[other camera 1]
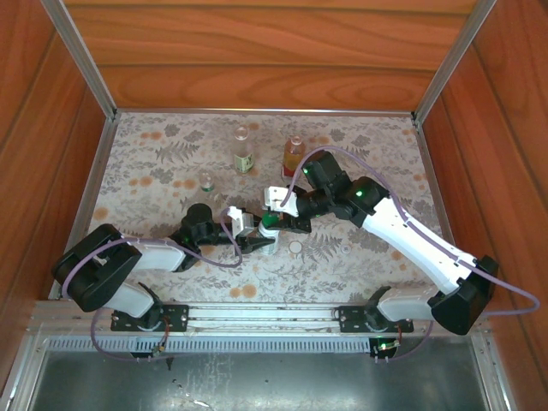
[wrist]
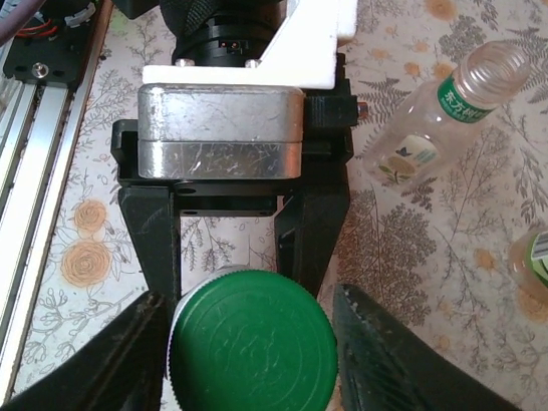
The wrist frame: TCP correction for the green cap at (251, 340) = 0 mm to the right, 2 mm down.
